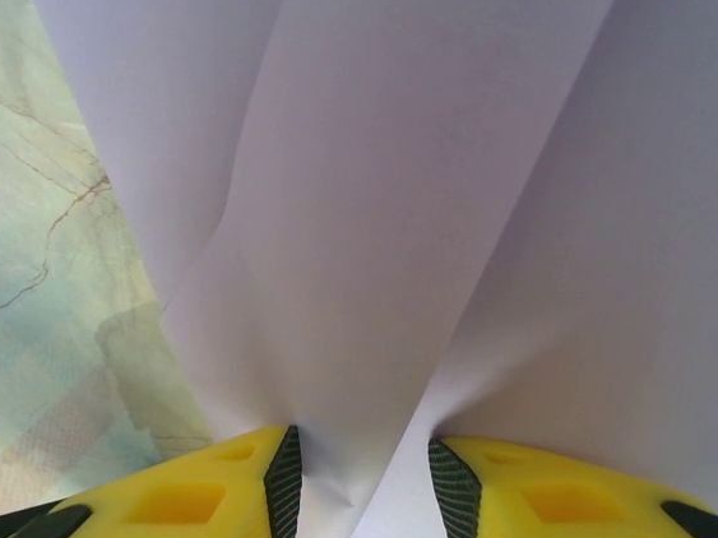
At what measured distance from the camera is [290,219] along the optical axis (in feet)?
0.239

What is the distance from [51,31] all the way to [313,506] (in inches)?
4.11

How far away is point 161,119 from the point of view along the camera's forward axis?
72 mm

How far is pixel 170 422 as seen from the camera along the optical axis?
0.122 m

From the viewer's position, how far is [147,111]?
0.072 metres

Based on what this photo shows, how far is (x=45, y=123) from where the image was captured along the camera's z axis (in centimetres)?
8.1

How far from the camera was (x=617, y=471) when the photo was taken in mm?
76

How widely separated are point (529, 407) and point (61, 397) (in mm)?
125

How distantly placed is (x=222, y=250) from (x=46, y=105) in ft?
0.118

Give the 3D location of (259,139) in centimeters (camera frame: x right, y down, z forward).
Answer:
(-1.3, -1.7, 6.7)

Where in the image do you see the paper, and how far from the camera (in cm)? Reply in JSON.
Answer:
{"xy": [397, 184], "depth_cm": 6.3}

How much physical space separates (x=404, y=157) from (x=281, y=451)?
0.050 metres

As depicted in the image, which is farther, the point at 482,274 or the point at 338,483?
the point at 338,483

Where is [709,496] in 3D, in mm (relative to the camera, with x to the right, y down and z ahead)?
(52, 33, 73)

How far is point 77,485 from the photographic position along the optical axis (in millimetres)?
173

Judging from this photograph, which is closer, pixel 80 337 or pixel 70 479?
pixel 80 337

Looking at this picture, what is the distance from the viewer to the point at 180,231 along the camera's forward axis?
83 mm

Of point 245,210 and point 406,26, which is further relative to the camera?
point 245,210
